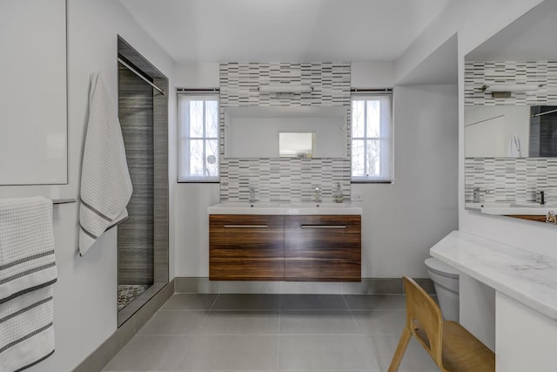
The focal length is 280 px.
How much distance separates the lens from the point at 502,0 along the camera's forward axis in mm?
1442

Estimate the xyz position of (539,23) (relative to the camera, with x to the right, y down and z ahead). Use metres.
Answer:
(1.18, -0.73, 1.26)

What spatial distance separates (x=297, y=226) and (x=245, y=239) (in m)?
0.44

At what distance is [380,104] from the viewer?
2.99m

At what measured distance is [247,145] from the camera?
2932mm

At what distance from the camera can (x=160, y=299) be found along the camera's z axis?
260cm

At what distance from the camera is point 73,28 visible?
1.49 meters

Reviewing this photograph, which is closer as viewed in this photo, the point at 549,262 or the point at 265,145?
the point at 549,262

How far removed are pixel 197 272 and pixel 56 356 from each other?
1.59 metres

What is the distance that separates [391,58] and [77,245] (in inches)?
120

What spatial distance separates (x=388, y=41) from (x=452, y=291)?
2118 millimetres

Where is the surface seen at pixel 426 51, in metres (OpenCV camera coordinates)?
(1.18, -1.07, 2.23)

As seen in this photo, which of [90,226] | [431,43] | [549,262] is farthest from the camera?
[431,43]

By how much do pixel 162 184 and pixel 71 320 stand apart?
1438 millimetres

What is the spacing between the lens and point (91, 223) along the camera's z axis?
1540 mm

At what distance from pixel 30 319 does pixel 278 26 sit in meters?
2.29

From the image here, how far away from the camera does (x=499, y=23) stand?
1.46m

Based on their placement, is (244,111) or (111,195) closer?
(111,195)

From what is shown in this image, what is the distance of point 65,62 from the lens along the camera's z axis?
144 centimetres

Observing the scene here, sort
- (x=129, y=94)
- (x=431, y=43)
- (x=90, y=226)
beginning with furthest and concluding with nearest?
1. (x=129, y=94)
2. (x=431, y=43)
3. (x=90, y=226)

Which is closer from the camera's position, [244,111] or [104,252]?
[104,252]

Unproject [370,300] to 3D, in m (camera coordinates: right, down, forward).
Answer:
(0.91, 1.13, 2.76)

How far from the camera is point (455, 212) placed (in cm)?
291
